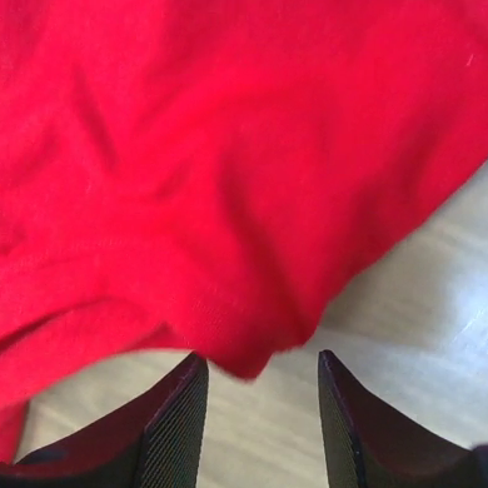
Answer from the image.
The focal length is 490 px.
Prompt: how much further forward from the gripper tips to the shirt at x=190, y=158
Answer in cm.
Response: Approximately 4.3 centimetres

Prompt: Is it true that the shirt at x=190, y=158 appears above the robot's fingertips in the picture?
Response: Yes

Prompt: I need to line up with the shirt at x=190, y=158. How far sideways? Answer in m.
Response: 0.020 metres left

